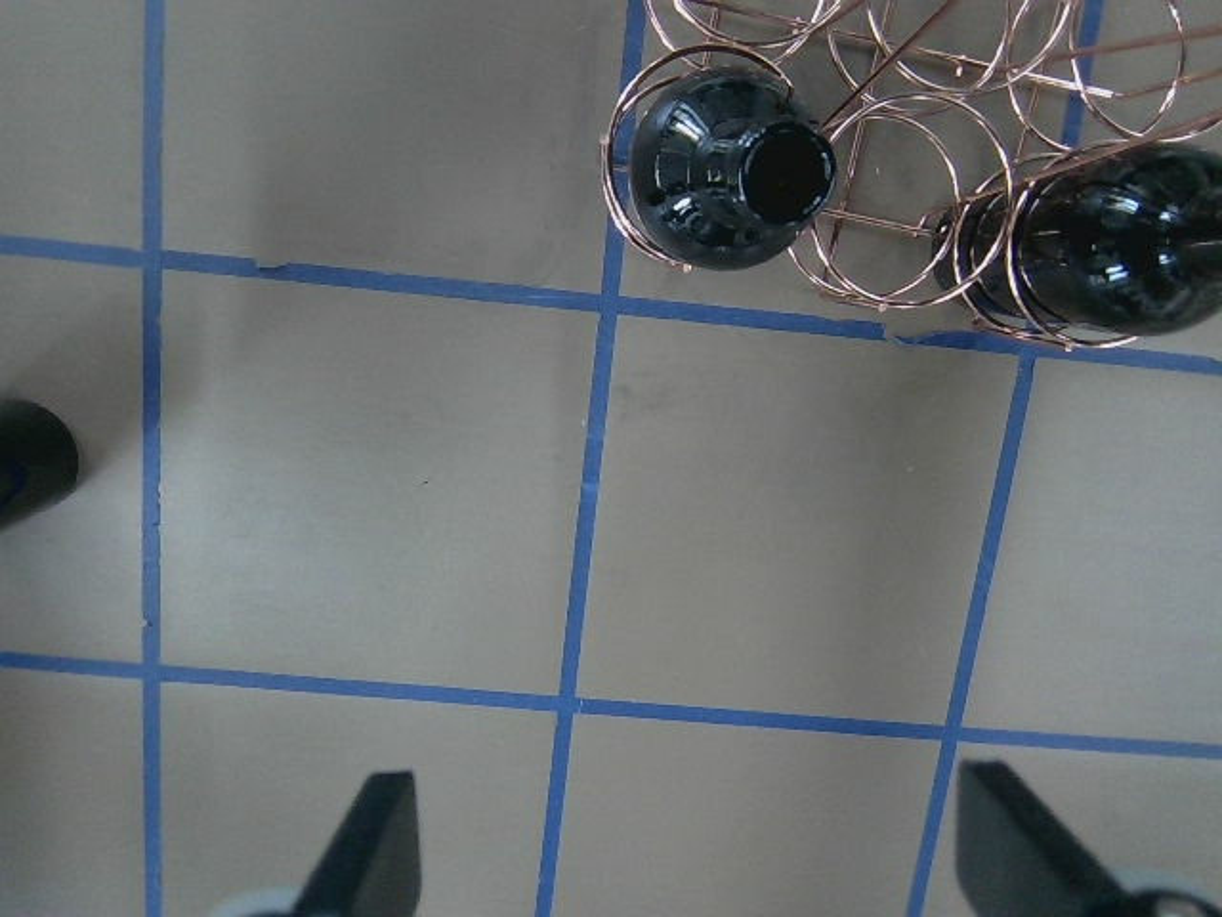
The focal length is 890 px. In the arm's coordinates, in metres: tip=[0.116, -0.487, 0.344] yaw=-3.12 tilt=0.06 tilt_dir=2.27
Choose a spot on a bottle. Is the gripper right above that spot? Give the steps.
Bottle: pixel (732, 167)
Going straight down, the gripper lands at: (615, 466)
Offset right in the image ≈ 0.025 m
Offset up in the image ≈ 0.121 m
Image right, in the arm's axes = (cos(yaw), sin(yaw)) = (cos(-3.12), sin(-3.12)) = (-1.000, -0.022)
Image up, in the arm's axes = (-sin(yaw), cos(yaw)) = (0.022, -1.000)
Move = offset right × image right + offset up × image up = 0.025 × (-1.000, -0.022) + 0.121 × (0.022, -1.000) = (-0.022, -0.122) m
Target = tip + move = (0.116, -0.487) + (-0.022, -0.122) = (0.094, -0.609) m
Distance to move = √((-0.022)² + (-0.122)²) = 0.124 m
Lined up (within 0.02 m)? 0.124 ≥ 0.02, so no
